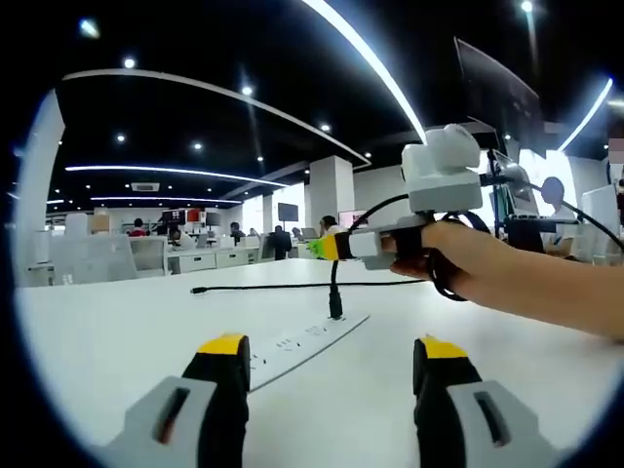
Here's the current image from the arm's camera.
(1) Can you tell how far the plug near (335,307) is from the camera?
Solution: The camera is 24.7 centimetres from the plug near (335,307).
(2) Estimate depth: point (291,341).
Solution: 19.5 centimetres, roughly.
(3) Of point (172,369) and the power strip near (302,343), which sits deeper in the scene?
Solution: The power strip near (302,343) is the more distant one.
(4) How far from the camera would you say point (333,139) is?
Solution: About 353.5 centimetres.
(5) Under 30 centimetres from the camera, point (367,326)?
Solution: yes
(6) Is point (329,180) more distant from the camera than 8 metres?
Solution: no
